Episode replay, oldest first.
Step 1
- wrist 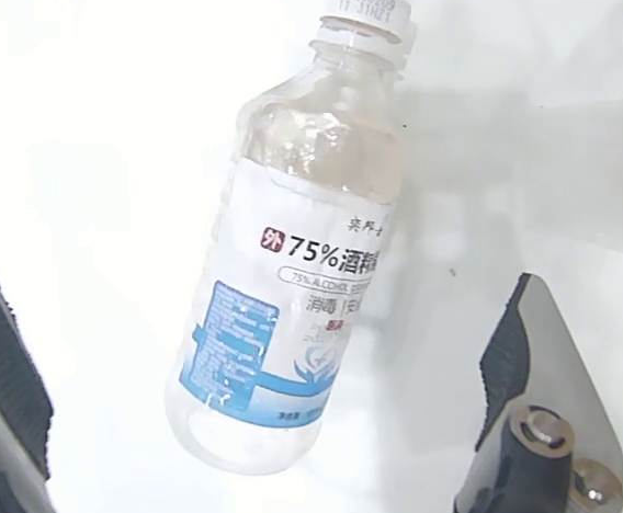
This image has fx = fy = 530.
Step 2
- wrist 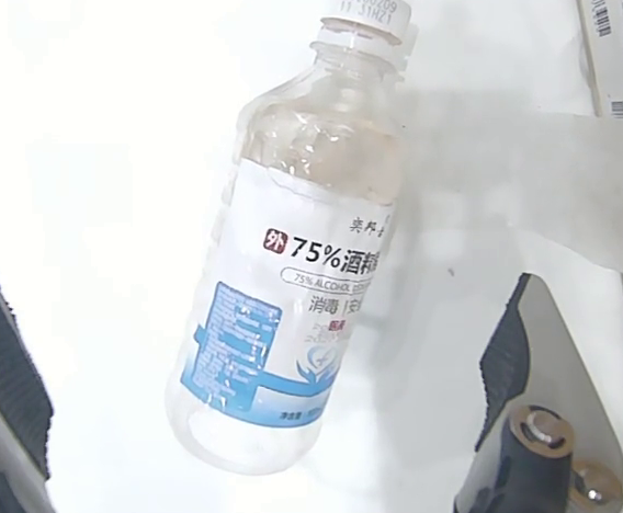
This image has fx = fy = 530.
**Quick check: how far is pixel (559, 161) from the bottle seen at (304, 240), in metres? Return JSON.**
{"result_m": 0.120}

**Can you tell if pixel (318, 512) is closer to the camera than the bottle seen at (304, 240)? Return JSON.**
{"result": false}

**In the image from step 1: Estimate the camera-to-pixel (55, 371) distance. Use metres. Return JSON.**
{"result_m": 0.263}

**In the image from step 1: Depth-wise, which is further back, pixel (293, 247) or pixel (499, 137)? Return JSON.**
{"result": "pixel (499, 137)"}

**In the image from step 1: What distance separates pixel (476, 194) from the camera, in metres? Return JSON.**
{"result_m": 0.227}

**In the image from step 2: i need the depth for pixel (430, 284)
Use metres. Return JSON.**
{"result_m": 0.240}

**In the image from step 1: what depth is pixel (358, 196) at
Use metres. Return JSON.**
{"result_m": 0.172}

